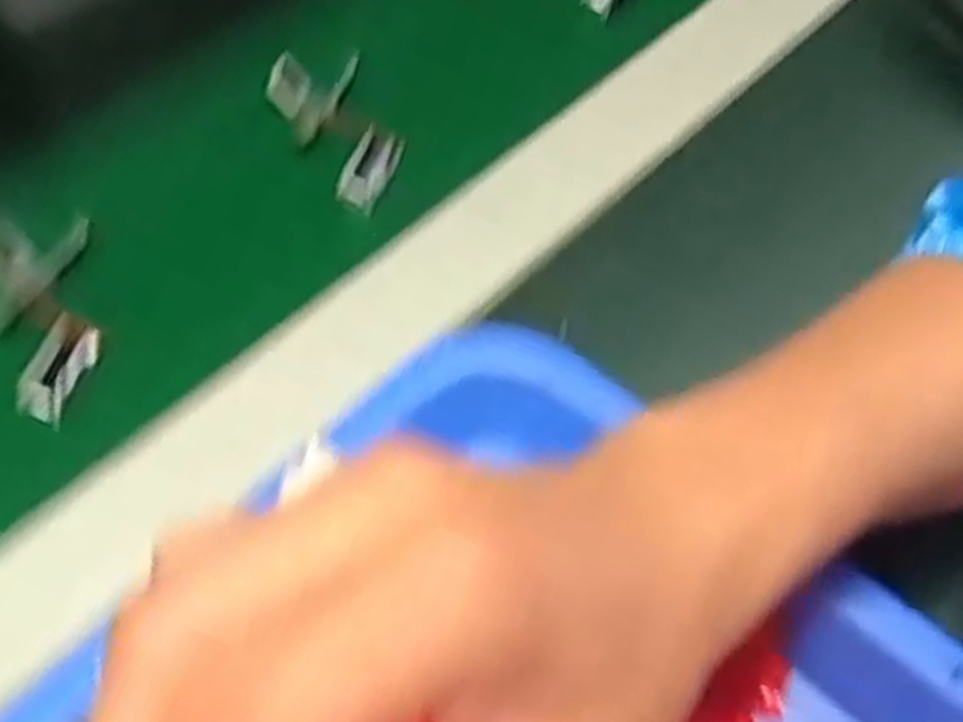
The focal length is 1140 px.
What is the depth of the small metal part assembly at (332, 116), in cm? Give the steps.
Opposite edges: (283, 52), (379, 200)
Actual size ≈ 6.8 cm
Apparent size = √((379 - 283)² + (200 - 52)²) = 176 px
Depth = focal length × actual size / apparent size = 1140 × 6.8 / 176 = 44.0 cm
